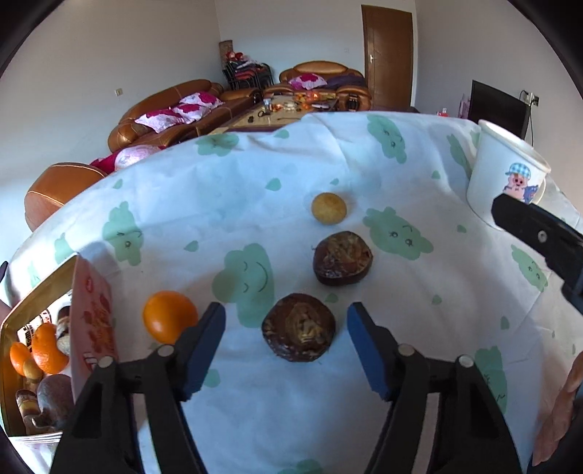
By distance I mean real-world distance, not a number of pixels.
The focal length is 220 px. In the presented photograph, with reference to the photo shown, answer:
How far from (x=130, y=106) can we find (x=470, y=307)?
10.142ft

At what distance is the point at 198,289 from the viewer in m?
0.154

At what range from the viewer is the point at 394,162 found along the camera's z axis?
204mm

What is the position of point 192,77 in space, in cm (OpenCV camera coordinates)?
(-141.5, -263.7, 245.8)

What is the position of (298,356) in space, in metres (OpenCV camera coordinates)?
(0.007, 0.055, 0.105)

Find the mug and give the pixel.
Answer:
(507,175)

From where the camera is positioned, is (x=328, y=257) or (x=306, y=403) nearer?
(x=306, y=403)

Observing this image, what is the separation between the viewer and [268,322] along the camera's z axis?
11.4 cm

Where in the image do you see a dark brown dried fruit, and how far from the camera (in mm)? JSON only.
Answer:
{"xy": [299, 327], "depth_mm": 106}

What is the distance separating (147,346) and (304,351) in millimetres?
111

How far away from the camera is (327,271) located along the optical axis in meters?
0.136

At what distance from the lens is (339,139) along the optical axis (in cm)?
19.2

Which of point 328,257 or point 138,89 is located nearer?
point 328,257

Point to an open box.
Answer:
[92, 313]

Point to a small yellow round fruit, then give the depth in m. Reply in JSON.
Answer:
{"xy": [329, 208], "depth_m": 0.172}

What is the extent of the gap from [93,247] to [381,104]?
4.534m

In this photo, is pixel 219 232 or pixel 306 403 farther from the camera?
pixel 219 232

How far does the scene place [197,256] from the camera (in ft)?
0.576

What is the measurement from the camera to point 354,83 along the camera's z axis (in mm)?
2489

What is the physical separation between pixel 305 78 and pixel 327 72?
18.27 inches

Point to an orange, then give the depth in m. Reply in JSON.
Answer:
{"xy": [169, 316], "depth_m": 0.112}

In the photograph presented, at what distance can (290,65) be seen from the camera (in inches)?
118.04
